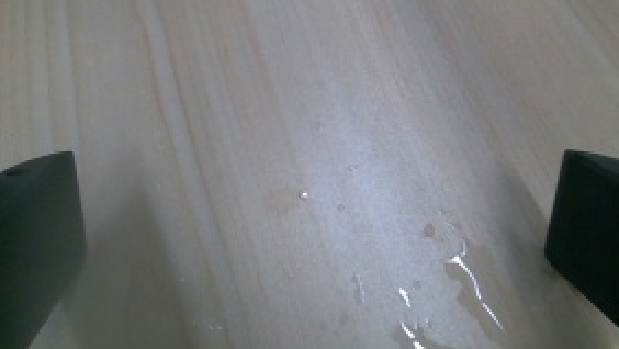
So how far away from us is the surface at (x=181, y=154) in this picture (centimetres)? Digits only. 10.2
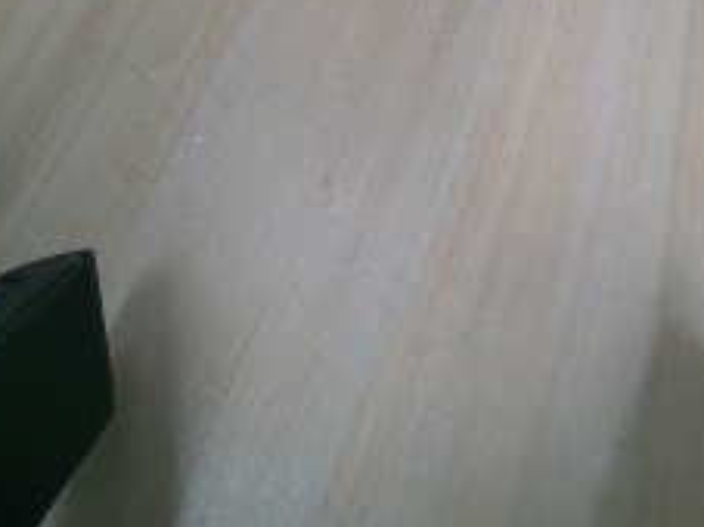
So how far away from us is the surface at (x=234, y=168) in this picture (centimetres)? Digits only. 11.3
